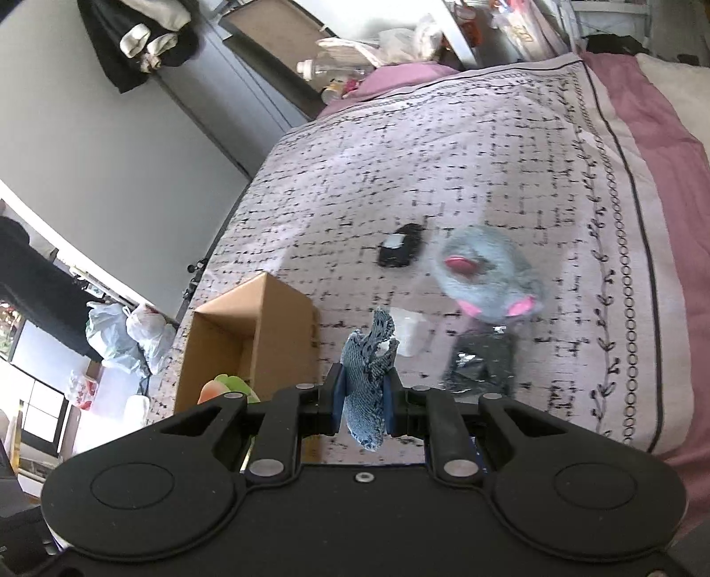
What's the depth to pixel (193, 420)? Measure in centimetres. 7.5cm
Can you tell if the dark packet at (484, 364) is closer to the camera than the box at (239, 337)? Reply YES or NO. YES
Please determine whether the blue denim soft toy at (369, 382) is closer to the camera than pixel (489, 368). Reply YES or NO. YES
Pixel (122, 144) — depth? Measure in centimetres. 110.4cm
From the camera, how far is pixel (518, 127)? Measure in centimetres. 39.8cm
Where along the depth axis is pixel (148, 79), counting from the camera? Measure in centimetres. 113.8cm
